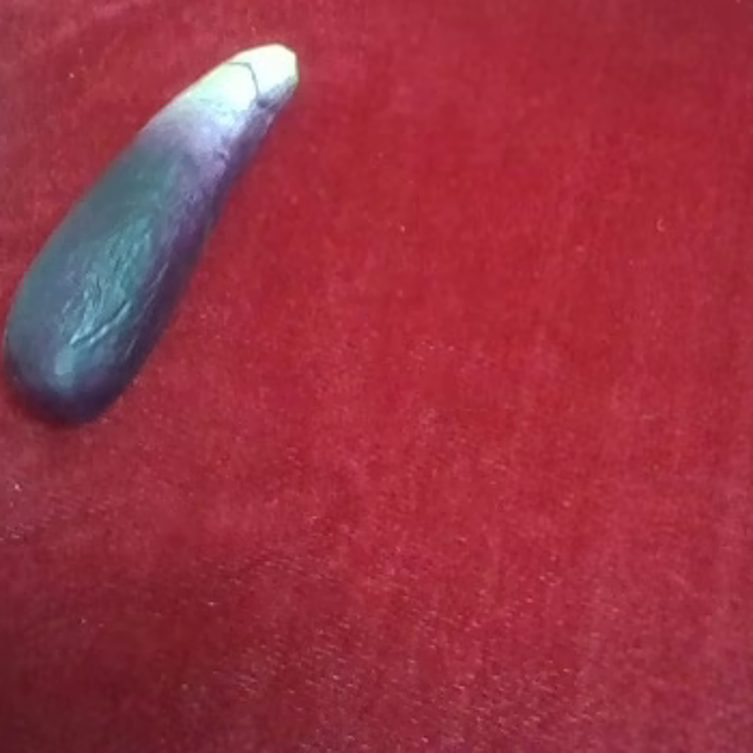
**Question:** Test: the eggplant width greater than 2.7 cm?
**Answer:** yes

